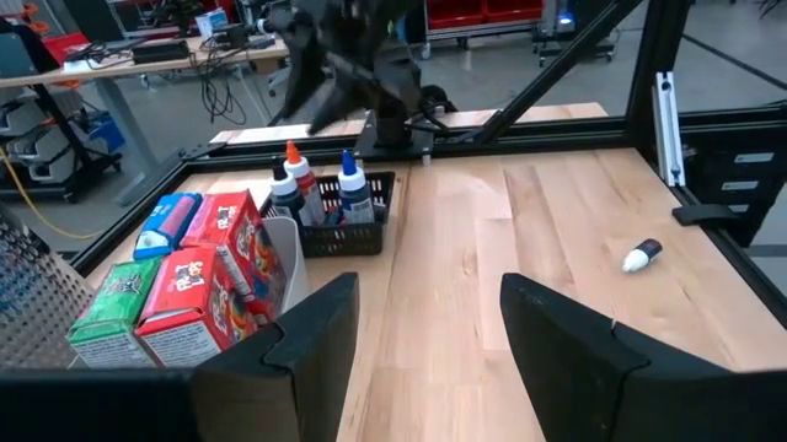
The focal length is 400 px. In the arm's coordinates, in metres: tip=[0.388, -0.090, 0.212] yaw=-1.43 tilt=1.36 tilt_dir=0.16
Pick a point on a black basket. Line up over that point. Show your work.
Black basket: at (369, 228)
Where the gripper would land: below the image
Gap right in the image ≈ -0.054 m
Gap up in the image ≈ 0.278 m
Image right, in the arm's axes = (cos(yaw), sin(yaw)) = (cos(-1.43), sin(-1.43)) = (0.140, -0.990)
Image up, in the arm's axes = (-sin(yaw), cos(yaw)) = (0.990, 0.140)
Move = gap right · image right + gap up · image up = -0.054 · (0.140, -0.990) + 0.278 · (0.990, 0.140) = (0.268, 0.092) m
Target = tip + move = (0.388, -0.090) + (0.268, 0.092) = (0.656, 0.002) m
Length of the move = √(0.268² + 0.092²) = 0.283 m
Lined up already (within 0.02 m)? 0.283 ≥ 0.02, so no
